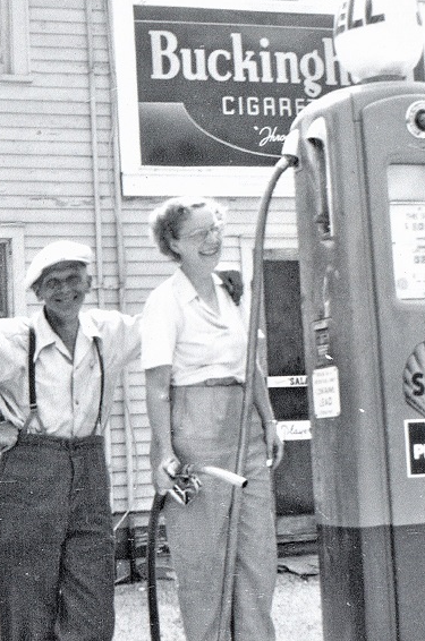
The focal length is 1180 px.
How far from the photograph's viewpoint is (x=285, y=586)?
7779mm

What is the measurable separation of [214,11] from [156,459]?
19.4 ft

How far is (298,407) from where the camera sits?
29.5 feet

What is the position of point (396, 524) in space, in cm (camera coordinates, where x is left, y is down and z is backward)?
(-56, 63, -367)

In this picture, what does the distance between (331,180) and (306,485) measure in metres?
5.60

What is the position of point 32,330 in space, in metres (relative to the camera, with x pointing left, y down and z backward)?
(0.57, 0.03, -3.75)

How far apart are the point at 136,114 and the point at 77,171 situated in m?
0.61

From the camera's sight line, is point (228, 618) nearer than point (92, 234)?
Yes

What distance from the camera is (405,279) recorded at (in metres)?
3.77

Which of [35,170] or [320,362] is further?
[35,170]

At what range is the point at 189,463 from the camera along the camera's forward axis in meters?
3.72

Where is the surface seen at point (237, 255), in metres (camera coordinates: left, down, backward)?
(-0.19, -0.49, -8.78)

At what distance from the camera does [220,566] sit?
368 centimetres

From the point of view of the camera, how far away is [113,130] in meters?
8.58

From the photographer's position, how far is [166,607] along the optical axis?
7275 mm

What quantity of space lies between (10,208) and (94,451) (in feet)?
16.1

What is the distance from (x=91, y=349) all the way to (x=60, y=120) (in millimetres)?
5038

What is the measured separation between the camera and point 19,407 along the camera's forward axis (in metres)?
3.72

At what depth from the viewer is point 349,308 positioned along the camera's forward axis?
371 centimetres

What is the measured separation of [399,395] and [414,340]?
181 millimetres

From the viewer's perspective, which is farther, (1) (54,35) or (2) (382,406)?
(1) (54,35)
